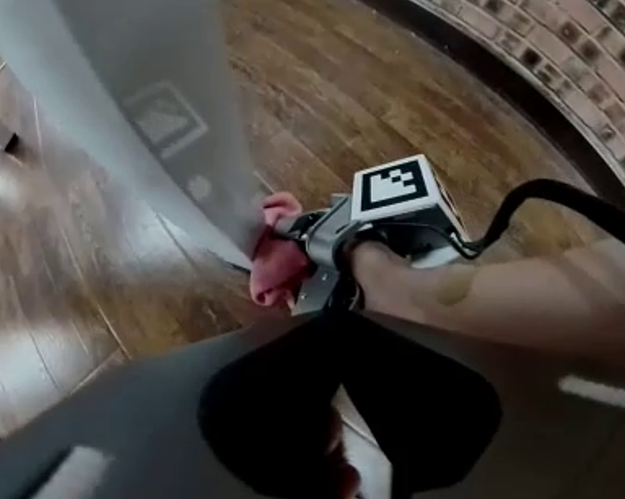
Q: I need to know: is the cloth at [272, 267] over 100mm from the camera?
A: Yep
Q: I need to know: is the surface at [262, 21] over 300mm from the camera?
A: Yep
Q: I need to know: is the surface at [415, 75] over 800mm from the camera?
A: Nope
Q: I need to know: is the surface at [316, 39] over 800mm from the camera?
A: Nope
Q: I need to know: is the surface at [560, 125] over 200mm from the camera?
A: Yep
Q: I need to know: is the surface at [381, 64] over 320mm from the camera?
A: Yep
